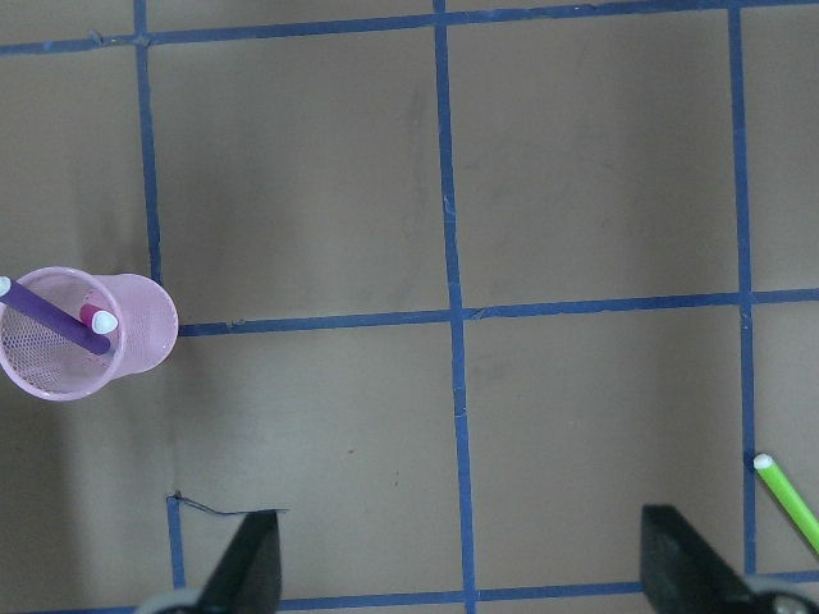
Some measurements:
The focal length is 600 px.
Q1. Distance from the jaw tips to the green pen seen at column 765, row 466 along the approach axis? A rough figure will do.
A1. approximately 0.32 metres

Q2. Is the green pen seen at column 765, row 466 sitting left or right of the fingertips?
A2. right

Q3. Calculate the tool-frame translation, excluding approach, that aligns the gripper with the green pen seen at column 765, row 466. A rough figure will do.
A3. right by 0.28 metres, down by 0.11 metres

